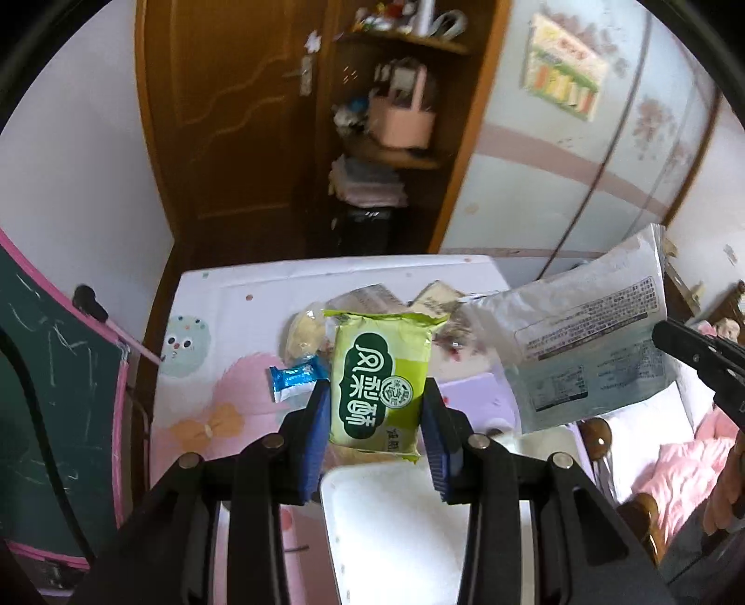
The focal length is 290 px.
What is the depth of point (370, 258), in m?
0.559
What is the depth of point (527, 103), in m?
0.609
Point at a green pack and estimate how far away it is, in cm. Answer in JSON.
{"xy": [381, 353], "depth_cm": 11.9}
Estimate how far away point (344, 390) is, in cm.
11.6
